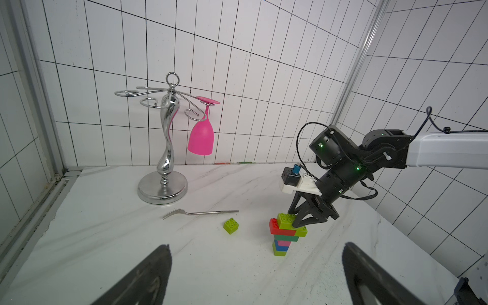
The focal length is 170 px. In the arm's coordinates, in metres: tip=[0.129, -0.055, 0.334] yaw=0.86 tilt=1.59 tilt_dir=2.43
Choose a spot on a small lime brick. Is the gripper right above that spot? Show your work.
Small lime brick: at (231, 226)
Spot straight below the gripper: below the image
Offset right in the image ≈ 0.020 m
Offset up in the image ≈ 0.289 m
Image right, in the arm's axes = (cos(yaw), sin(yaw)) = (cos(0.86), sin(0.86)) = (0.652, 0.758)
Image up, in the arm's axes = (-sin(yaw), cos(yaw)) = (-0.758, 0.652)
Move = offset right · image right + offset up · image up = 0.020 · (0.652, 0.758) + 0.289 · (-0.758, 0.652) = (-0.206, 0.204) m
Target = tip + move = (0.129, -0.055) + (-0.206, 0.204) = (-0.077, 0.149) m
Distance to move = √((-0.206)² + 0.204²) = 0.290 m
Lined up (within 0.02 m)? 0.290 ≥ 0.02, so no
